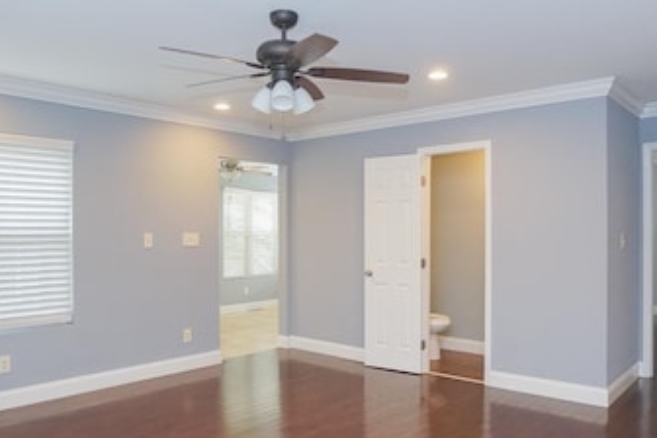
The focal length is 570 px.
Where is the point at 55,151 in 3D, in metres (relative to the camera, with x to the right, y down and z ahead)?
(-2.18, -0.54, 4.71)

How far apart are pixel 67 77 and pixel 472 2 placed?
3071 millimetres

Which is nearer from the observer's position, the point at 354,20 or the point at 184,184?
the point at 354,20

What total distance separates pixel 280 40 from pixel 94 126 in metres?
2.56

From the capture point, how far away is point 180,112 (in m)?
5.44

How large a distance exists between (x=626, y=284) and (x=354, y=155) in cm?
284

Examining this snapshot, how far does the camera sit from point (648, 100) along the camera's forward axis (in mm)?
4915

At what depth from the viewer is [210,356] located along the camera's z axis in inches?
226

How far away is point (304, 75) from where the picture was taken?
3.25 meters

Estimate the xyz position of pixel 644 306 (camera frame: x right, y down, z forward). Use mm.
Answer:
(2850, 785, 5069)

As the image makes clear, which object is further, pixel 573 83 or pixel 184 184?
pixel 184 184

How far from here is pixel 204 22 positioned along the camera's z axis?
10.4 ft

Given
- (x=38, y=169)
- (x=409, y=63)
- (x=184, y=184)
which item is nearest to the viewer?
(x=409, y=63)

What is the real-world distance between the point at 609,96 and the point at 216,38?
9.78ft

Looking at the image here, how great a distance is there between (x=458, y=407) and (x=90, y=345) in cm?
306

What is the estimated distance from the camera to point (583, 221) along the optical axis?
14.6ft

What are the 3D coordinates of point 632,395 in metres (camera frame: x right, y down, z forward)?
(2.49, 1.44, 4.57)

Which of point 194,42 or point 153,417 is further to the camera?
point 153,417

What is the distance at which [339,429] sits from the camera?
3885 mm

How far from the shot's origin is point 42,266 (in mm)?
4629

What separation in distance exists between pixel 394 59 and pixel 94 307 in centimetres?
319

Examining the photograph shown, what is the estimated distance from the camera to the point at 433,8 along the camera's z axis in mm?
2951

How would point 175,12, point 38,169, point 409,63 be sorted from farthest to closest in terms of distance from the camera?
point 38,169
point 409,63
point 175,12
